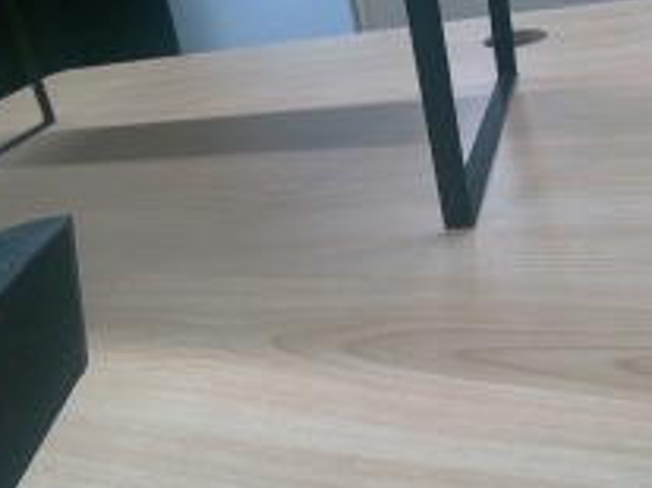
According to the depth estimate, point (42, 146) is 52.3 cm from the camera.
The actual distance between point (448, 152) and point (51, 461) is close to 16.9 cm.
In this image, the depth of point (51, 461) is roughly 20.5 cm.
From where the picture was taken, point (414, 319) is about 23.1 cm away.
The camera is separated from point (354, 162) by 36.5 cm.
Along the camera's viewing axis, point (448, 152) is 25.7 cm out.
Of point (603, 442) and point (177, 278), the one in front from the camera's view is point (603, 442).
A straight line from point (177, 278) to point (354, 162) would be 12.2 cm long.
